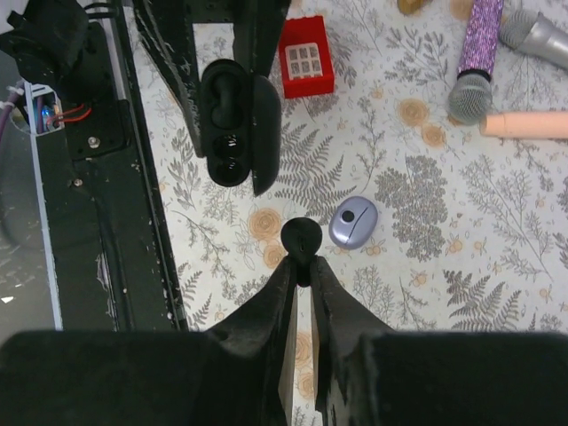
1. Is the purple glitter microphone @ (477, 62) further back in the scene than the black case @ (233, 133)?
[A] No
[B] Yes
[B] Yes
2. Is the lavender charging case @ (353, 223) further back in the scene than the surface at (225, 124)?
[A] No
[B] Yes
[B] Yes
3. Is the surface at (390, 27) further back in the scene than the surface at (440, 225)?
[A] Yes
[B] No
[A] Yes
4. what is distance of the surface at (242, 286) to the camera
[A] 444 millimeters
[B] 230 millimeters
[A] 444 millimeters
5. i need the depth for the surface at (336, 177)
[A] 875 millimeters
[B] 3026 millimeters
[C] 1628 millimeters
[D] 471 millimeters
[D] 471 millimeters
